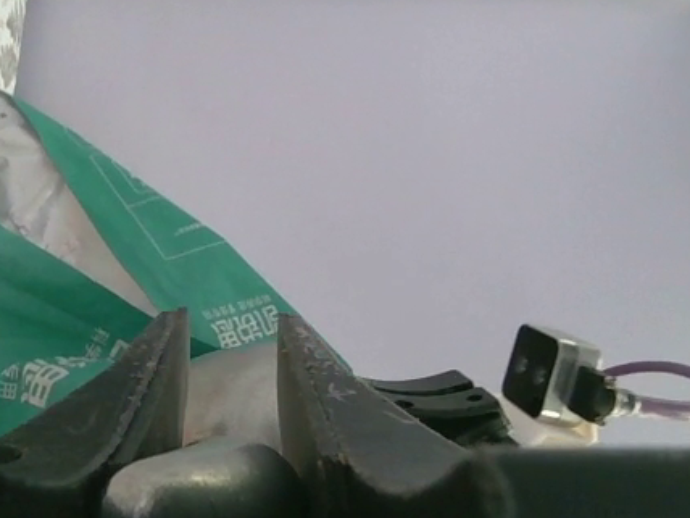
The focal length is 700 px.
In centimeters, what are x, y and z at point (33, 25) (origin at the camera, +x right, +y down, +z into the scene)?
(-42.7, -32.1, 88.9)

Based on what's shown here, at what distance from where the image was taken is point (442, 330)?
89.9 cm

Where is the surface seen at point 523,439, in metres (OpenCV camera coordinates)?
(0.081, 0.084, 0.340)

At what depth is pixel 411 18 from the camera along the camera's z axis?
0.974m

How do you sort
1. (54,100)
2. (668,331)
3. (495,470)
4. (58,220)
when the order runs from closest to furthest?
(495,470)
(58,220)
(54,100)
(668,331)

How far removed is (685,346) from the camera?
37.07 inches

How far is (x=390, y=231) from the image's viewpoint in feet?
2.996

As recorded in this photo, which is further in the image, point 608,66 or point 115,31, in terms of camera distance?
point 608,66

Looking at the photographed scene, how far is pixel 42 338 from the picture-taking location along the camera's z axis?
0.270m

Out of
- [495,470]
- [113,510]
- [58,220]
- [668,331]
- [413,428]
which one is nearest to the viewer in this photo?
[495,470]

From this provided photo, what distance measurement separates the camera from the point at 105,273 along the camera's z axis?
0.922ft

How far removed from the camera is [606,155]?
97.6 centimetres

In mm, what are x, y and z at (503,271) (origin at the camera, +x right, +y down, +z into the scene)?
(197, 16, 925)

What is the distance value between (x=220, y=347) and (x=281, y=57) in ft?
2.375

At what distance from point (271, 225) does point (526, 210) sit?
0.333m

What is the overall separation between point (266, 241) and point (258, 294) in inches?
22.80

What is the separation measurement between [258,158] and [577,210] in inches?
16.61

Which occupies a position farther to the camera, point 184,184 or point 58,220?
point 184,184

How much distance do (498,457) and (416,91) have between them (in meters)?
0.951

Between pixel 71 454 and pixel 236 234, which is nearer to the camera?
pixel 71 454

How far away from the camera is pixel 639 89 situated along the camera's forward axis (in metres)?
1.001

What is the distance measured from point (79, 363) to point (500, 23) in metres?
0.874

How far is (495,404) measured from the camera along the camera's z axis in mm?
327
